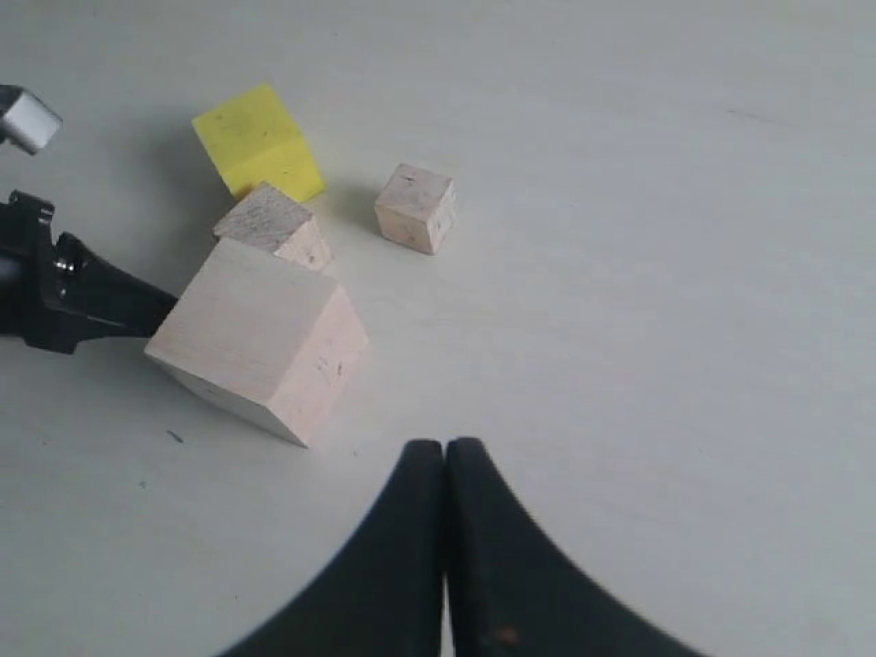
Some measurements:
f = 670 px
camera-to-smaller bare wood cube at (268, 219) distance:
426 mm
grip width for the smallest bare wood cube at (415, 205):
55 mm
